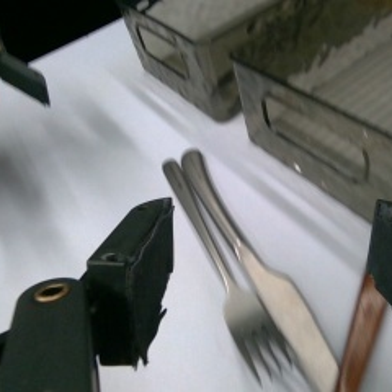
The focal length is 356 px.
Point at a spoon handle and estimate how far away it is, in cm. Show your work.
Location: (358, 332)
Opposite edges: (350, 331), (375, 338)
Span in pixels = sqrt((375 - 350)^2 + (338 - 331)^2) = 26 px
Actual span ≈ 1.2 cm
Distance = focal length * actual span / span in pixels = 356 * 1.2 / 26 = 16.4 cm
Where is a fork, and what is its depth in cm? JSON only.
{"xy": [216, 249], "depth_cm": 23.1}
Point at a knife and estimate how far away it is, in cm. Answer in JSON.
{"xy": [275, 288], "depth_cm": 20.6}
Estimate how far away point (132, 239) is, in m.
0.075
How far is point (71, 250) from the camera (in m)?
0.257
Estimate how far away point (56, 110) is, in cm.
38.5
